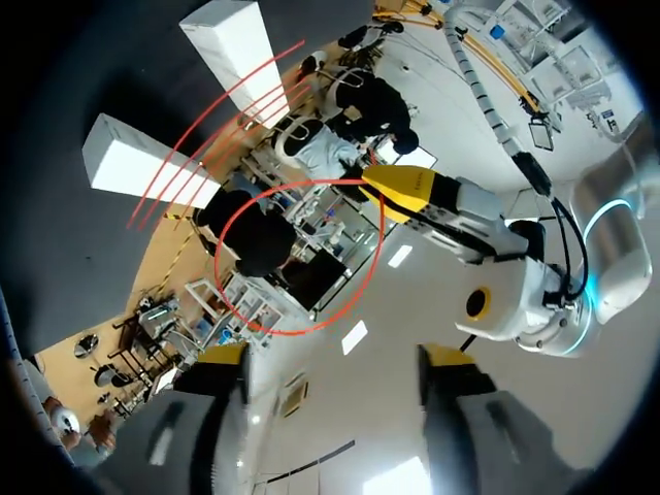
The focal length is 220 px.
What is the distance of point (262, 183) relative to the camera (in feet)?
8.198

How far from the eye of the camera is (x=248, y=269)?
143.6 cm

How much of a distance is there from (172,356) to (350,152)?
16.785 ft

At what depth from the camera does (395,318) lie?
3.073 metres

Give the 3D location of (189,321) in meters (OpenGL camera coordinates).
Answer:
(-2.987, -1.416, -3.559)

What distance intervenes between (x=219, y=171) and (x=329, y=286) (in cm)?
156.6

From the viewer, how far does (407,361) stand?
209.4 centimetres

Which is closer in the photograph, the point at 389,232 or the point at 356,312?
the point at 356,312

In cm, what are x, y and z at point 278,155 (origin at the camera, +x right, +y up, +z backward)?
(-39.0, 67.1, -136.7)

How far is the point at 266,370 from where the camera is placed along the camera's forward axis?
4.605 metres

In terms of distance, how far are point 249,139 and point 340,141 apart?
99.2 centimetres

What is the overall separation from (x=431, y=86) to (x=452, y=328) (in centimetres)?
280.6

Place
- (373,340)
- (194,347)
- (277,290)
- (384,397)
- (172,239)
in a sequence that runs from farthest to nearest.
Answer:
(277,290) → (373,340) → (194,347) → (384,397) → (172,239)

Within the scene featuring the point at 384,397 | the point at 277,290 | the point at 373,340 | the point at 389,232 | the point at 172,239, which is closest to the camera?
the point at 172,239

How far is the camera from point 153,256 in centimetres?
147.2

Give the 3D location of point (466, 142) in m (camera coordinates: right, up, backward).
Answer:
(1.825, 1.517, -2.338)

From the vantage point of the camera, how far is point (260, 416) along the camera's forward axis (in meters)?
3.826

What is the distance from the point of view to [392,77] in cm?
216.9

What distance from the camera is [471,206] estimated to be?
0.381 feet

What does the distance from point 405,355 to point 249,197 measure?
225.8 centimetres

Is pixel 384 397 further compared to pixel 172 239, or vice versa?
pixel 384 397

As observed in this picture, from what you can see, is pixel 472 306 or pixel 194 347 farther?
pixel 194 347

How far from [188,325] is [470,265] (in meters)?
4.924
